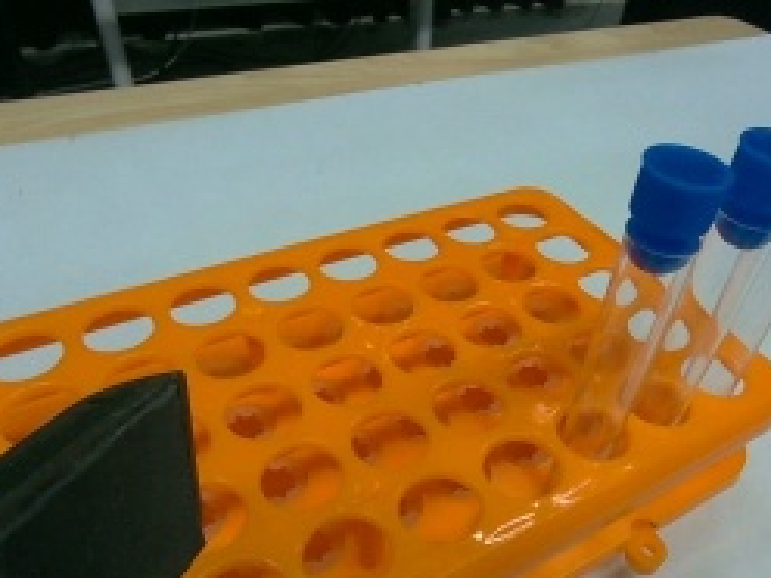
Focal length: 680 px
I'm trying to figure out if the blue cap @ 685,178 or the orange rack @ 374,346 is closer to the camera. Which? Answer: The blue cap
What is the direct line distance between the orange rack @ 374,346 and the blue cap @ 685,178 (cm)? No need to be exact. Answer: 9 cm
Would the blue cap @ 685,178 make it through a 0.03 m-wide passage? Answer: Yes
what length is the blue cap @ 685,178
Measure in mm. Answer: 23 mm
